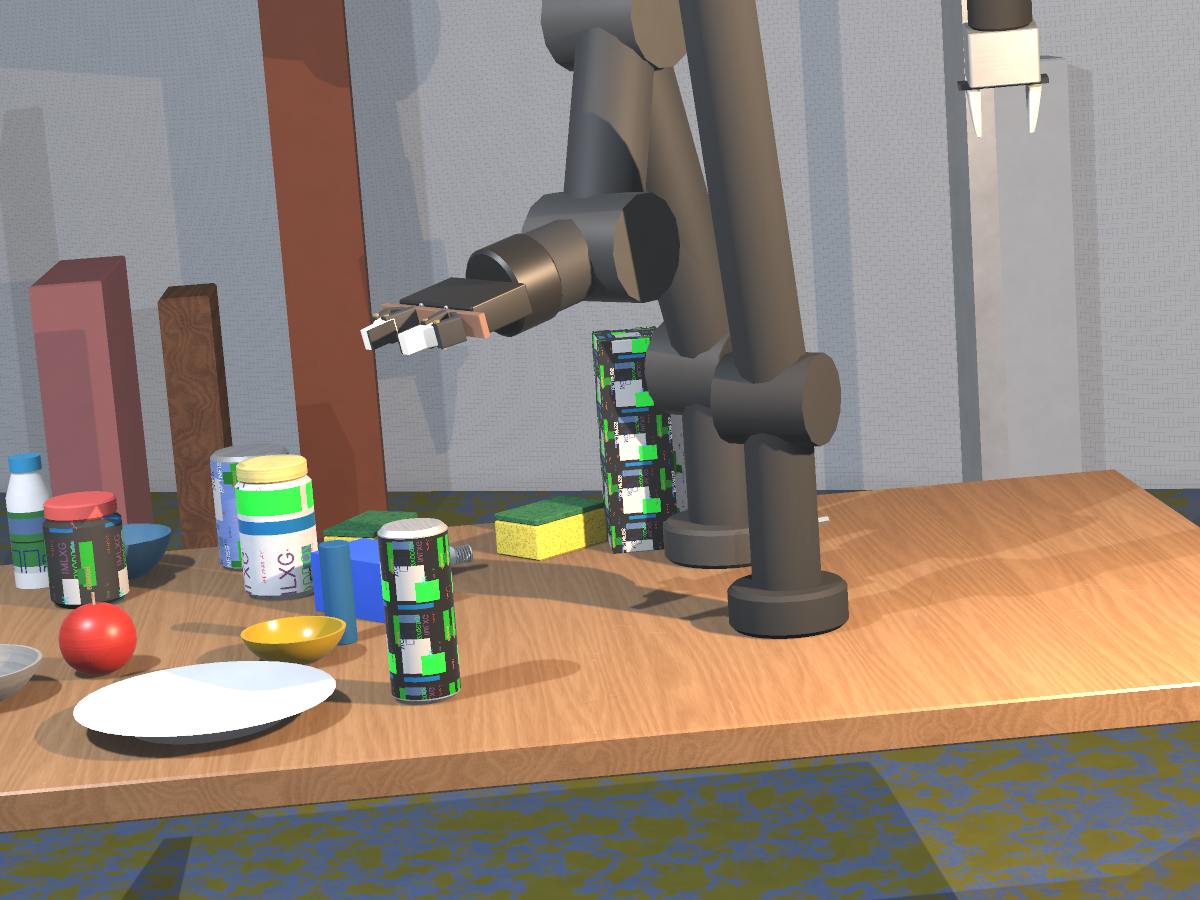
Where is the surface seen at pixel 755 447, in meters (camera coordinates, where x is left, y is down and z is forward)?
(-0.124, -0.002, 2.039)

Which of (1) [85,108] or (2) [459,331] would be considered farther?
(1) [85,108]

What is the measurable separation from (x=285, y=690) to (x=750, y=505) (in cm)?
39.8

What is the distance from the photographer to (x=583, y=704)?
1.903 m

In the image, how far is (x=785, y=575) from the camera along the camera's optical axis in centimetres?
205.0

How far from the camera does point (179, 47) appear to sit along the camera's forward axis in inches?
232.31

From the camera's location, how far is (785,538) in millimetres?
2044

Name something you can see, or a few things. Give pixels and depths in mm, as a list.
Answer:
- jar (276, 526): 2272 mm
- box (632, 443): 2358 mm

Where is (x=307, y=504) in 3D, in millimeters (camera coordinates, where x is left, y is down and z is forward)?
(261, 49, 2288)

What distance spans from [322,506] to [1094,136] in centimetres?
176.0

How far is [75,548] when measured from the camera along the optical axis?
229.4 cm

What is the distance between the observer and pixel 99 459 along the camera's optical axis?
196.57 inches

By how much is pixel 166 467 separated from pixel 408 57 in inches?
46.11

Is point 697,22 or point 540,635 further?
point 540,635

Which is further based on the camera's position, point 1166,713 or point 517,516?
point 517,516

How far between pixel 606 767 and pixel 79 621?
49.2 centimetres

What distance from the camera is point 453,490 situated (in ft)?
19.400

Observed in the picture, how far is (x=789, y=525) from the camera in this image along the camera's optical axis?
6.701ft
